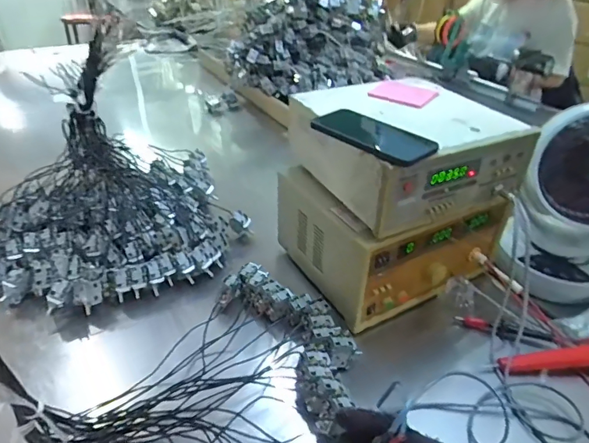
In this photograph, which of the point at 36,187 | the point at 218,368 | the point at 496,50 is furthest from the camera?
the point at 496,50

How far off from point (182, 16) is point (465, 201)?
2021 millimetres

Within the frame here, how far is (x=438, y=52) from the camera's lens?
1654mm

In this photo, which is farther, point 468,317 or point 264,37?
point 264,37

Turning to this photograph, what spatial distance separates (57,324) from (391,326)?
54.1 centimetres

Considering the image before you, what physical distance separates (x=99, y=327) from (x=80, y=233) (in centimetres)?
19.4

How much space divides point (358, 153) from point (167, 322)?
412 mm

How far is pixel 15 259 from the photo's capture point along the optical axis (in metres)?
0.779

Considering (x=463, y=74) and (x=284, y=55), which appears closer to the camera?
(x=284, y=55)

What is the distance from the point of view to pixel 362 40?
1534 millimetres

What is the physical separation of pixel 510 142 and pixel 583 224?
219 mm

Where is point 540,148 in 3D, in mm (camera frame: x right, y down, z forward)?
(432, -128, 772)

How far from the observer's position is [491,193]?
0.662 meters

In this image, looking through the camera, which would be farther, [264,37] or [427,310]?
[264,37]

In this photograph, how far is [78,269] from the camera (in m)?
0.711

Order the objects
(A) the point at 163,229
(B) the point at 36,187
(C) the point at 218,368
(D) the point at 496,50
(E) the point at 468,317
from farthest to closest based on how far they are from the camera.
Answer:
(D) the point at 496,50 > (B) the point at 36,187 > (A) the point at 163,229 > (E) the point at 468,317 > (C) the point at 218,368

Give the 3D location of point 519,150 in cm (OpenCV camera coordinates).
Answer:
(31.7, -10.0, 61.9)

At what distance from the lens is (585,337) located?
655 mm

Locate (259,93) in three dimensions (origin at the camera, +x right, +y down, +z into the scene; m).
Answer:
(-0.113, -0.409, 1.406)

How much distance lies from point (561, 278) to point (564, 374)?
0.611 feet

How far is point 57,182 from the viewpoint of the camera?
900 millimetres

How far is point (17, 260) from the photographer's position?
0.776 metres

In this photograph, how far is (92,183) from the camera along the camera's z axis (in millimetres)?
890
